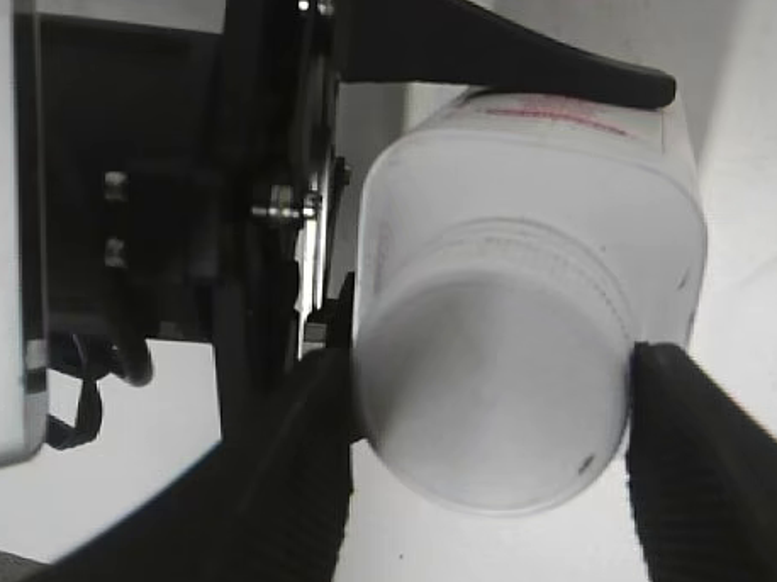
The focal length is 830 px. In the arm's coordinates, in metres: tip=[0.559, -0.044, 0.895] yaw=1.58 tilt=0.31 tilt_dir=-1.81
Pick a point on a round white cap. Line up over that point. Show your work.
Round white cap: at (489, 386)
Where the gripper would land: (492, 410)
Offset right in the picture ≈ 0.000 m
Offset up in the picture ≈ 0.006 m
Picture right, in the arm's axes = (cos(yaw), sin(yaw)) = (cos(1.58), sin(1.58)) = (-0.009, 1.000)
Picture up, in the arm's axes = (-sin(yaw), cos(yaw)) = (-1.000, -0.009)
Move = offset right × picture right + offset up × picture up = 0.000 × (-0.009, 1.000) + 0.006 × (-1.000, -0.009) = (-0.006, 0.000) m
Goal = tip + move = (0.559, -0.044) + (-0.006, 0.000) = (0.553, -0.044) m
Length of the move = √((-0.006)² + 0.000²) = 0.006 m
Lined up to begin with (within 0.02 m)? 0.006 < 0.02, so yes
